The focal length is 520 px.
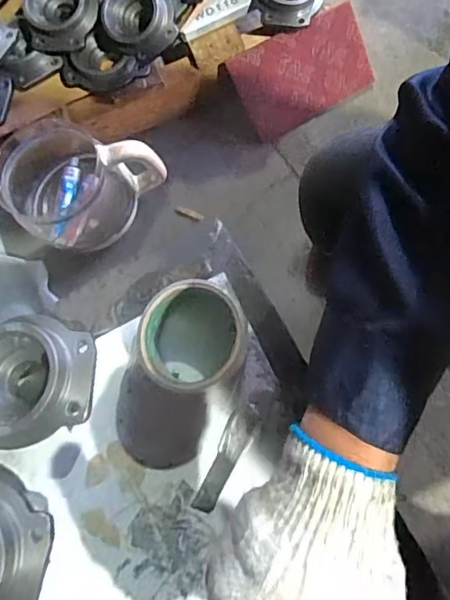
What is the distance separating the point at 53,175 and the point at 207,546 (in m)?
0.56

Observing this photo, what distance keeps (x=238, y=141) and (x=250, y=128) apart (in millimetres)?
28

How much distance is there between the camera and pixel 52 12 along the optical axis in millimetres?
689

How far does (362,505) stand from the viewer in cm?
26.6

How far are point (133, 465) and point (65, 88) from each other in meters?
0.54

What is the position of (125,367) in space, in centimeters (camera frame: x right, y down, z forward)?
(-8.5, 5.0, 51.3)

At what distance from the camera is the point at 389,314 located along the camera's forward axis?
26.4 cm

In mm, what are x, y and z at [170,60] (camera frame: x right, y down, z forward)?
(-85, -377, 763)

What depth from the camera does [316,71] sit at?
76.2 centimetres

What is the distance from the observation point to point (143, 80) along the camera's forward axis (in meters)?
0.75

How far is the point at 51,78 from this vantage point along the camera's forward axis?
749 millimetres

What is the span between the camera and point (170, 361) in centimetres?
50.6

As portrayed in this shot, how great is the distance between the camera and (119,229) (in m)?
0.79

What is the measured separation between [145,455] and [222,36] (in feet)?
1.93

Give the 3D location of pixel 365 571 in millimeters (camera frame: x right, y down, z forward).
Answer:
(65, 114, 262)

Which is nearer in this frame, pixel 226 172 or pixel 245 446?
pixel 245 446

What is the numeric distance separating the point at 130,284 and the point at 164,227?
1.011ft

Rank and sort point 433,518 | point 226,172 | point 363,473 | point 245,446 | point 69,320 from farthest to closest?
point 226,172 → point 433,518 → point 69,320 → point 245,446 → point 363,473

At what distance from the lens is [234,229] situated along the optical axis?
2.606ft

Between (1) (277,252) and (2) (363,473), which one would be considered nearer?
(2) (363,473)

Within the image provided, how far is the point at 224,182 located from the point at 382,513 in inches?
24.59

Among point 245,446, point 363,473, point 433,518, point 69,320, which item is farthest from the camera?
point 433,518

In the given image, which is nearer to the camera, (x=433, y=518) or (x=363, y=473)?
(x=363, y=473)
